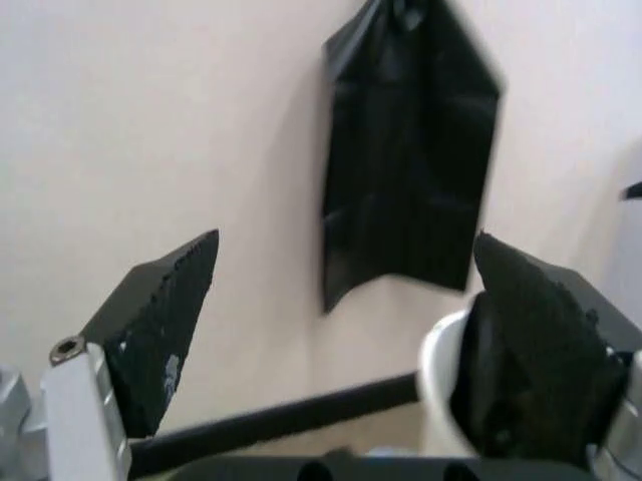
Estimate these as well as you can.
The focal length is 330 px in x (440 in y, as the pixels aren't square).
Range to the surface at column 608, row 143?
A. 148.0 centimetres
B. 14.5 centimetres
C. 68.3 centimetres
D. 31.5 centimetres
C
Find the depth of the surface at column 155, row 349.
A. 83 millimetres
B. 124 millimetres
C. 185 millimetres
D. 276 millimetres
A
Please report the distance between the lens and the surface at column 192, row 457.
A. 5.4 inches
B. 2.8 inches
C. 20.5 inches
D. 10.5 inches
C
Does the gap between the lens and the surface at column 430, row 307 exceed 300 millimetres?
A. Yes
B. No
A
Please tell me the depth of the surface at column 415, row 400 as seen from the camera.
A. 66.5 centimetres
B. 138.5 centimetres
A
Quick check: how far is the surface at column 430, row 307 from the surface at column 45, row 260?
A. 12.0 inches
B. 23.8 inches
B
